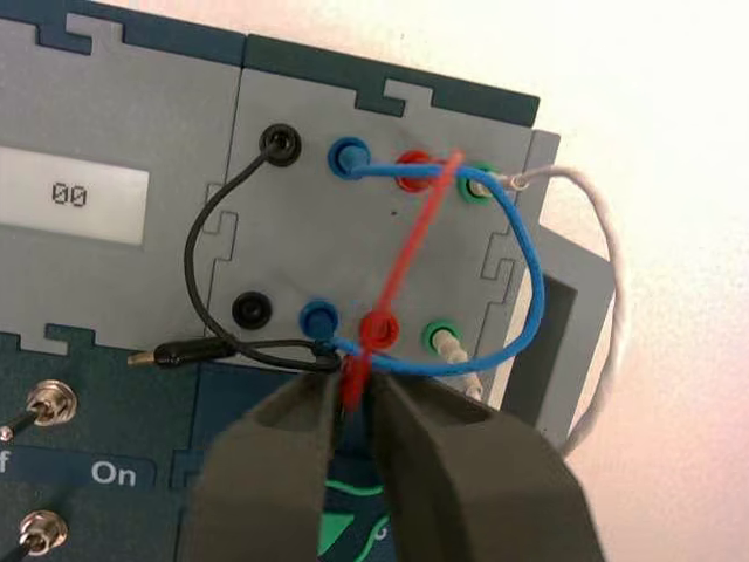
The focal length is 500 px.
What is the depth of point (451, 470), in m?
0.07
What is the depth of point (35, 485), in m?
0.18
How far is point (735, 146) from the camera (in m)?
0.27
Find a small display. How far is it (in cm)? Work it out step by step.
Location: (57, 193)
Edges: (61, 232), (72, 158)
Size in the image = sqrt((72 - 61)**2 + (232 - 158)**2) = 75 px
Physical size ~ 2.5 cm
Distance = focal length * physical size / size in the image = 500 * 2.5 / 75 = 16.7 cm
